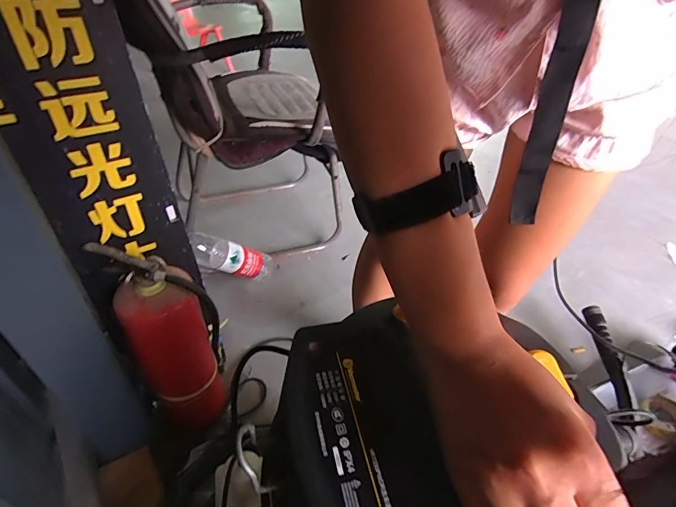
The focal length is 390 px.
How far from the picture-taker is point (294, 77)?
1.31 meters

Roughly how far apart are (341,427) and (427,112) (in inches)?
9.35

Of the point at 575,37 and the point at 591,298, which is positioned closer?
the point at 575,37

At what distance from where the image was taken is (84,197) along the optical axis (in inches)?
22.28

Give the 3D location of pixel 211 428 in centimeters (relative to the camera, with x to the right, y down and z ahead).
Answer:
(-27.8, 38.5, 85.6)

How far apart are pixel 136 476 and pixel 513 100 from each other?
888 mm

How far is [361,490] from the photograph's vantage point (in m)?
0.27

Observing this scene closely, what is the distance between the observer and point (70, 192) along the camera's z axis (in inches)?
21.65

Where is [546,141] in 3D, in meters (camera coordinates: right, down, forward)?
(0.228, -0.122, 0.425)

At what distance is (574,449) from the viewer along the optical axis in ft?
0.60

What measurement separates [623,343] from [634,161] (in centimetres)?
88.3

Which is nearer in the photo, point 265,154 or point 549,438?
point 549,438

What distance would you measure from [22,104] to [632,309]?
1.47 metres

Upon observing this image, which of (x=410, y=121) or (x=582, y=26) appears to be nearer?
(x=410, y=121)

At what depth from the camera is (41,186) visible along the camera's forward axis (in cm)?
52.1

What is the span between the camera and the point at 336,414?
312mm

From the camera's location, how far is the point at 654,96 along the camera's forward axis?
41.8cm

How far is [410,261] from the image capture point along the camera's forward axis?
0.22 m

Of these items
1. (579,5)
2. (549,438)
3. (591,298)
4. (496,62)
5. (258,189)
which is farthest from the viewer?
(258,189)

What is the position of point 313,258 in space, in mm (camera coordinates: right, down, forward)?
(-80, 17, 1264)

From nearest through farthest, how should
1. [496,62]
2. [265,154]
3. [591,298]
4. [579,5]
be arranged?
[579,5], [496,62], [265,154], [591,298]

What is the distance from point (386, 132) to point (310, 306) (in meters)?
0.93

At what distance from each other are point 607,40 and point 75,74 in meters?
0.60
